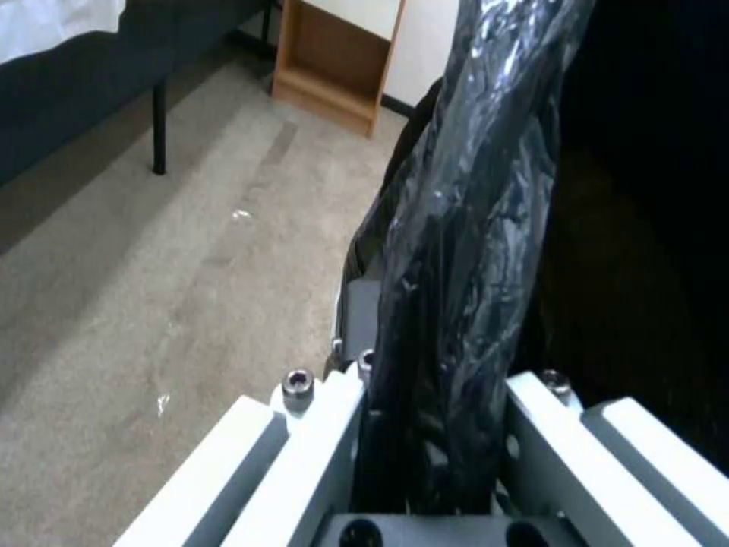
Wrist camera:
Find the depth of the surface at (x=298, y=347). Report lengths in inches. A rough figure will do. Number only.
27
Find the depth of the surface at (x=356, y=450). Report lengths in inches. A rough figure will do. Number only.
3
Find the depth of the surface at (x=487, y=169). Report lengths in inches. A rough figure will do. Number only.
3
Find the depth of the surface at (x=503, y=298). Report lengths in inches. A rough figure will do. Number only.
3
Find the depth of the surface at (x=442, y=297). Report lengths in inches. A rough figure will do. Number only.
3
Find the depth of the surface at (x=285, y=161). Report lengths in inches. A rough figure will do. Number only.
44
